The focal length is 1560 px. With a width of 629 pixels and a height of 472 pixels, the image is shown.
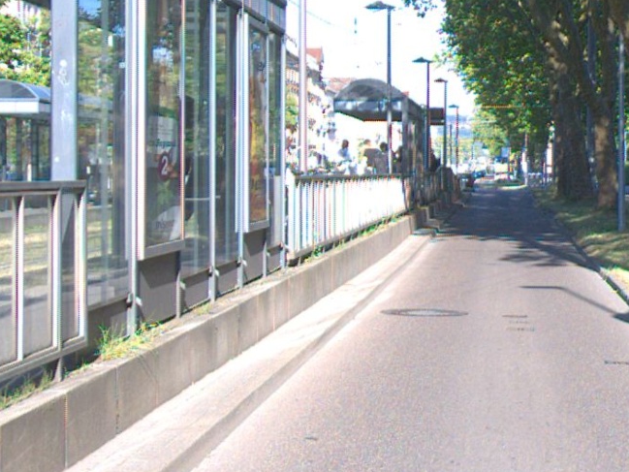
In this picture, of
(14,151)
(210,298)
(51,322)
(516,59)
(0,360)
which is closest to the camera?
(0,360)

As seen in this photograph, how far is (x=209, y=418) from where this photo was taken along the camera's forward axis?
30.5 ft

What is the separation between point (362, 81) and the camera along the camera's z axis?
3937 centimetres

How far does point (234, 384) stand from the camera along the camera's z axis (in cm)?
1076

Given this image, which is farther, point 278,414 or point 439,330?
point 439,330

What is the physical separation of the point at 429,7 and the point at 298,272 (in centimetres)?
6270

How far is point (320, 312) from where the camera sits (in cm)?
1645

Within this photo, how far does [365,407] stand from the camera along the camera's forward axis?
1067 centimetres

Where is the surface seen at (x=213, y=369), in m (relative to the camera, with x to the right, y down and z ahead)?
(-0.71, 0.91, 11.37)

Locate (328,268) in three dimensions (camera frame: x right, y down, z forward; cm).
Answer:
(17, 37, 1870)

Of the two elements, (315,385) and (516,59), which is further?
(516,59)

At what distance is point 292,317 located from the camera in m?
15.5

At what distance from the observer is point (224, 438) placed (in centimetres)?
923

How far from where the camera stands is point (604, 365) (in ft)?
43.5

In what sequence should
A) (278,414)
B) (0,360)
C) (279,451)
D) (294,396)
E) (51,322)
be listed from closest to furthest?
1. (0,360)
2. (51,322)
3. (279,451)
4. (278,414)
5. (294,396)

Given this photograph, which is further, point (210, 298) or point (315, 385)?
point (210, 298)

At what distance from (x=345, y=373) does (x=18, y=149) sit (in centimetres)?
3289

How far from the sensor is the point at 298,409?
10.5 metres

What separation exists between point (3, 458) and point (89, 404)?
1390 millimetres

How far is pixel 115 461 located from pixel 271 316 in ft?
21.0

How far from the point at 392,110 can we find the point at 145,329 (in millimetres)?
30486

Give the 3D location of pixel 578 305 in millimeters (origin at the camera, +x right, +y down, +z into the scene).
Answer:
(3303, 844, 19460)

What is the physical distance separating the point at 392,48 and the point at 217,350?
23.4m
